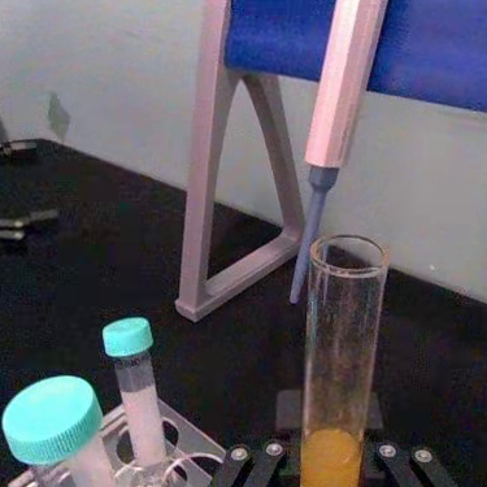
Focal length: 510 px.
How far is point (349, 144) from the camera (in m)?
0.308
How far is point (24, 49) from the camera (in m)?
0.781
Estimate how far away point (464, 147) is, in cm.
42.0
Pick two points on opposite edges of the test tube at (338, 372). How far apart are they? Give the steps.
Real size ≈ 1.7 cm
Edges: (305, 370), (373, 375)
Size in pixels = √((373 - 305)² + (375 - 370)²) = 68 px
